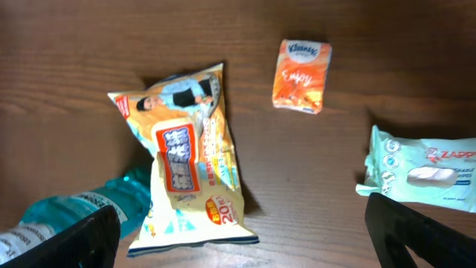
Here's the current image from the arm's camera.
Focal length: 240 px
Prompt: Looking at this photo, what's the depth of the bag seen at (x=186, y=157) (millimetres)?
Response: 263 mm

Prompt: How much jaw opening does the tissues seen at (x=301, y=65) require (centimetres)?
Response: 5.2 cm

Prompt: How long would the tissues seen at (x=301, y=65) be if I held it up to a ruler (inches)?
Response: 2.9 in

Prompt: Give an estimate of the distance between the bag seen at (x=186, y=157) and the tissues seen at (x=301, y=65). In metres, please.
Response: 0.158 m

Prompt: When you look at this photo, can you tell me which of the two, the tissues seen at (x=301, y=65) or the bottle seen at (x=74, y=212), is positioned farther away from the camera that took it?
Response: the tissues

